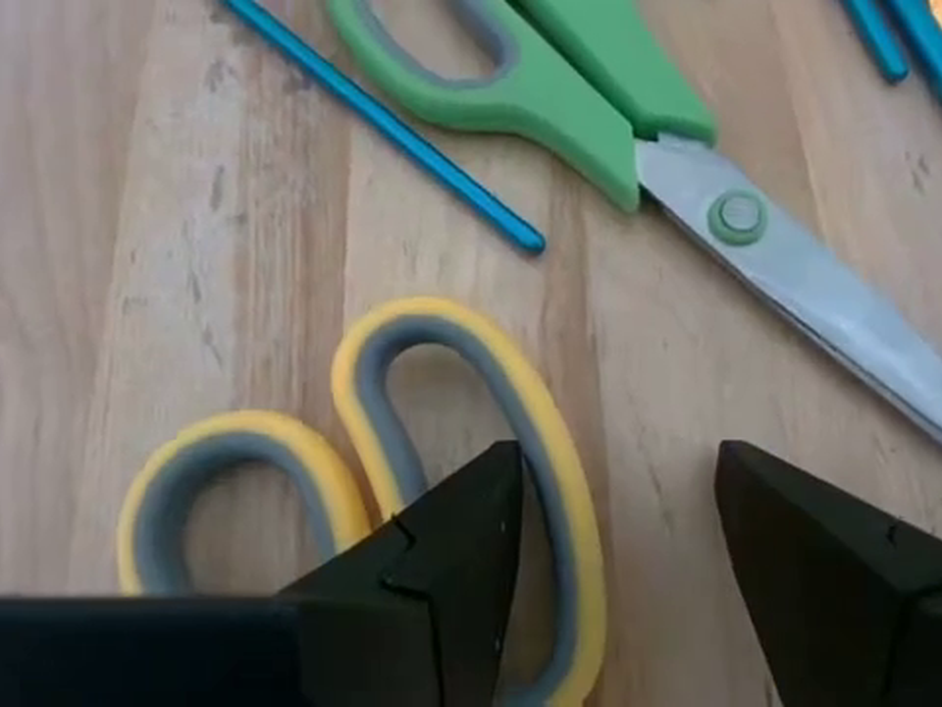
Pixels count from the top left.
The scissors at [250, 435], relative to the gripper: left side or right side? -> left
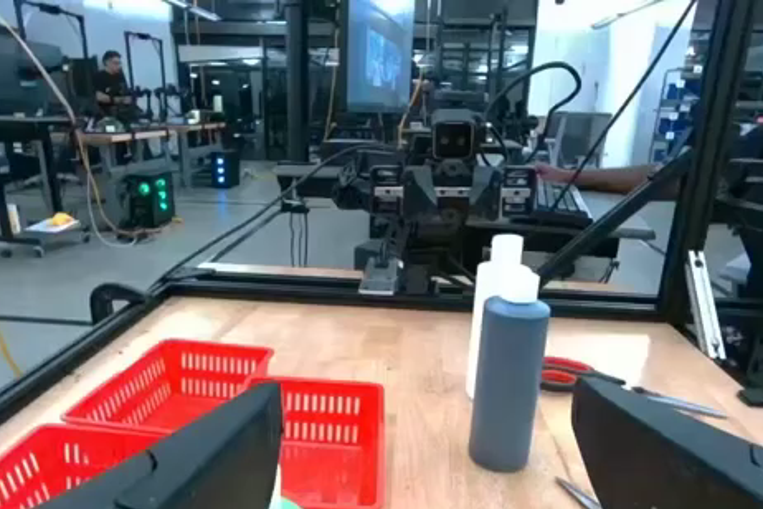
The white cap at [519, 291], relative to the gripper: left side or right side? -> right
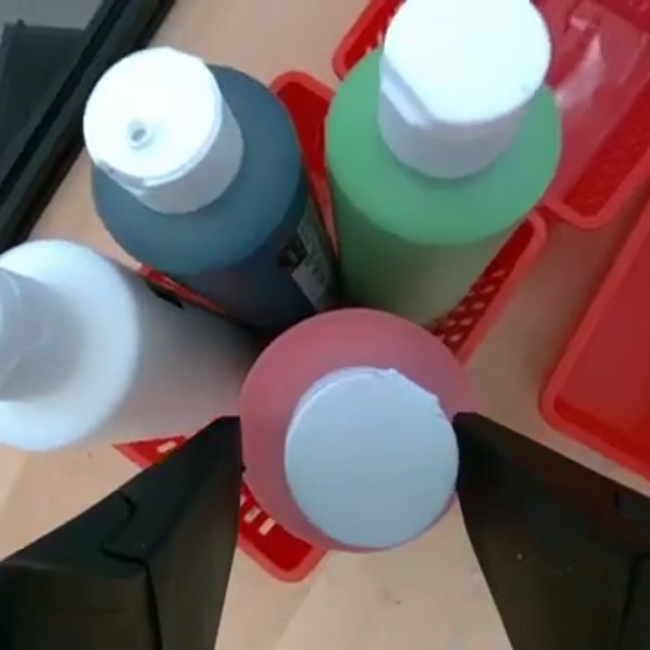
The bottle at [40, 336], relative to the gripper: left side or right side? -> left
